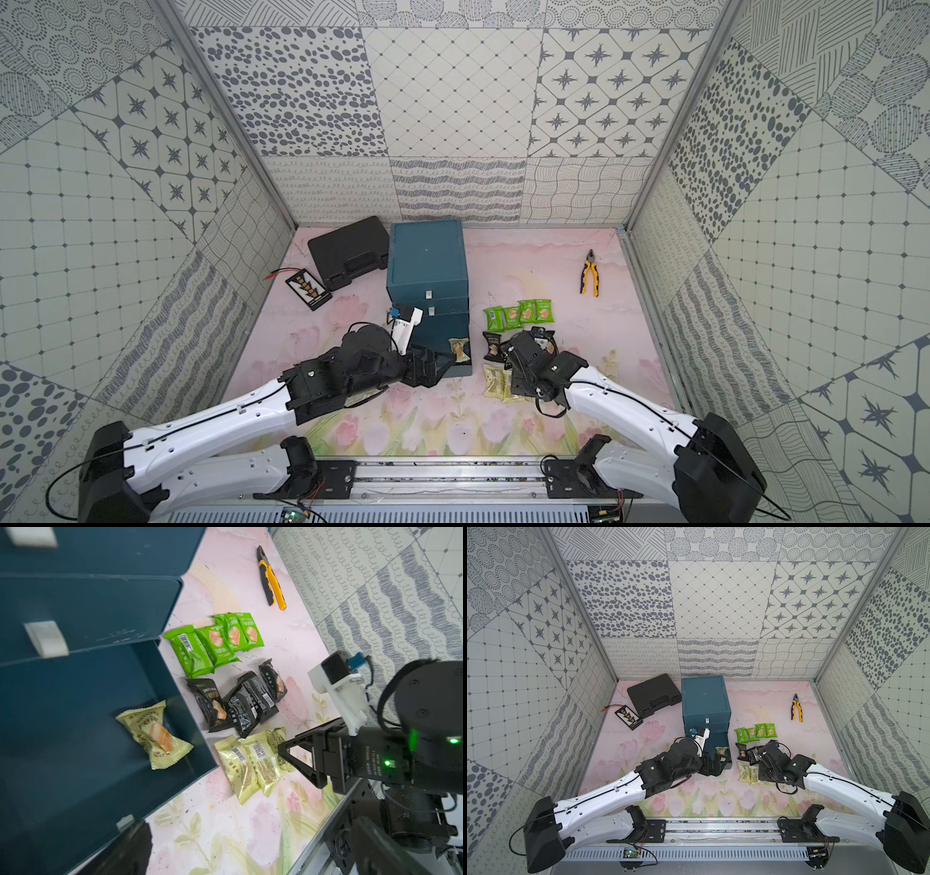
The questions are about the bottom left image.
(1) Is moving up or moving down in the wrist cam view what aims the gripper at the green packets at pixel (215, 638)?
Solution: Up.
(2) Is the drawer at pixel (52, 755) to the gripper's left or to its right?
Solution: Left.
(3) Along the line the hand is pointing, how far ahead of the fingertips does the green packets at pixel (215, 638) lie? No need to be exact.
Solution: About 30cm.
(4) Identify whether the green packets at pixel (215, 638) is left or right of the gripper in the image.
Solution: Left.
